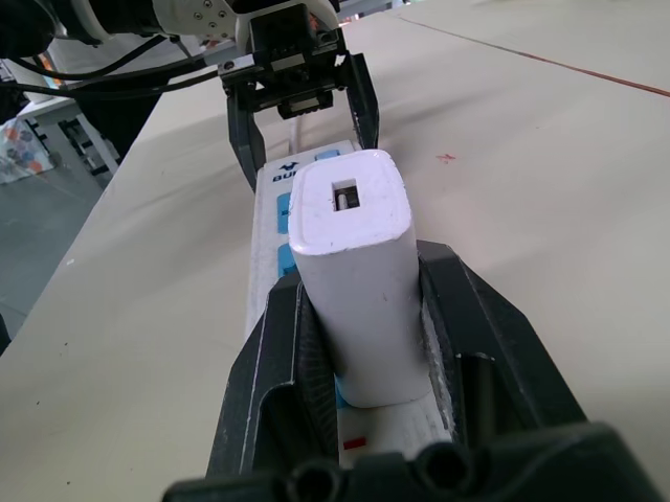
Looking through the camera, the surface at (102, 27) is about 28.0 centimeters away.
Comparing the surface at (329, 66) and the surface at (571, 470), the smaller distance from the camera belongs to the surface at (571, 470).
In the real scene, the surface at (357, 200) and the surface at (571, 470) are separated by 5.8 centimeters, point to point.
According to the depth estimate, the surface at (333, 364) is 8.6 centimeters from the camera.
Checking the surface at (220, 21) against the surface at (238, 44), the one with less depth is the surface at (238, 44).
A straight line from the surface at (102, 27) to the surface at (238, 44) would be 11.8 centimeters long.
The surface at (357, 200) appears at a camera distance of 8.6 centimeters.
